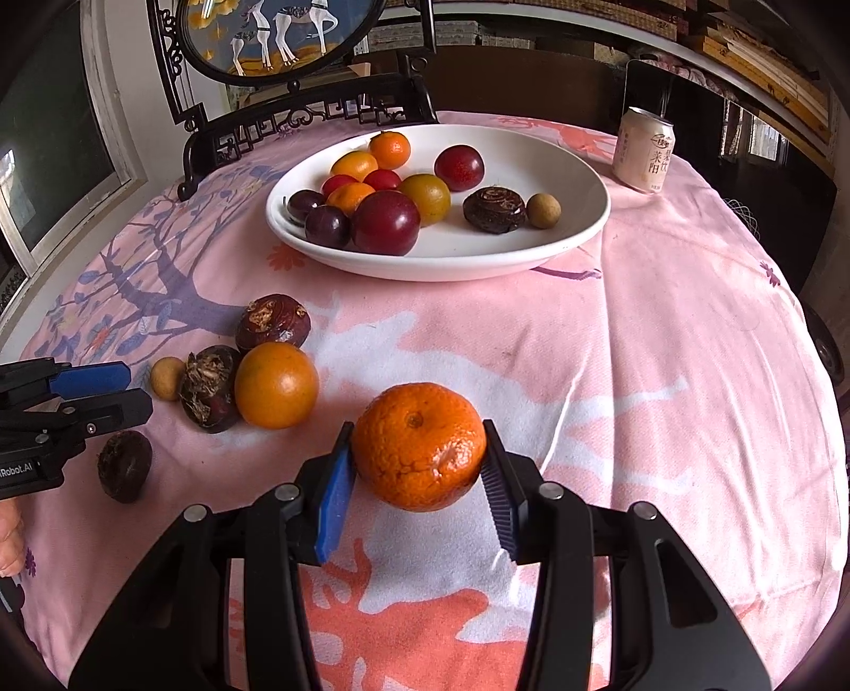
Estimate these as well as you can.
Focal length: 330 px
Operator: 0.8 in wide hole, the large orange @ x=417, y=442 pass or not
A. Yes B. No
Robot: B. No
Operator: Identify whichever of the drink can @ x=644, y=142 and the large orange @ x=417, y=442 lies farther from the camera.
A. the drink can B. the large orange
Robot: A. the drink can
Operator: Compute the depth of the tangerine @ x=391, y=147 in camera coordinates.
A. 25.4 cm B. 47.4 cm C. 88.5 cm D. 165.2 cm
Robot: A. 25.4 cm
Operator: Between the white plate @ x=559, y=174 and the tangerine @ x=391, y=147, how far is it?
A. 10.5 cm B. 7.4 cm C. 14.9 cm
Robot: C. 14.9 cm
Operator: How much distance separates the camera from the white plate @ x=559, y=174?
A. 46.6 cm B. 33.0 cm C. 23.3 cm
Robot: C. 23.3 cm
